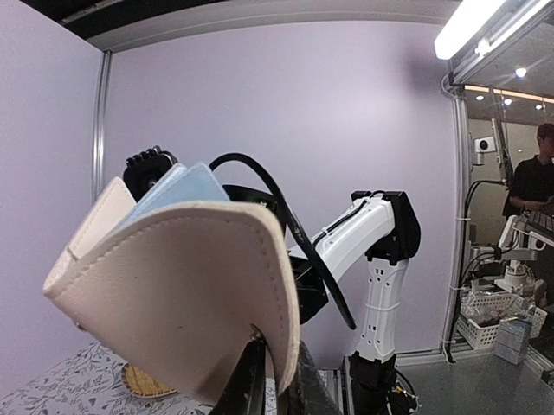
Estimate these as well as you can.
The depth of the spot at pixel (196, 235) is 7.5 cm.
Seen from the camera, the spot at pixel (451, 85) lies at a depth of 59.9 cm.
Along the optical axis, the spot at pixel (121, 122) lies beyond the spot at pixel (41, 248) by 21.1 cm.
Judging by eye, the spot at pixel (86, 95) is 73.9 cm from the camera.
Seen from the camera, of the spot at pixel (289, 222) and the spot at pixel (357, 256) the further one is the spot at pixel (357, 256).
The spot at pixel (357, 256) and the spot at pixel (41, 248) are 73.9 cm apart.
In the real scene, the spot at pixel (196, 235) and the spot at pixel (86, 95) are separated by 93.1 cm, point to point.
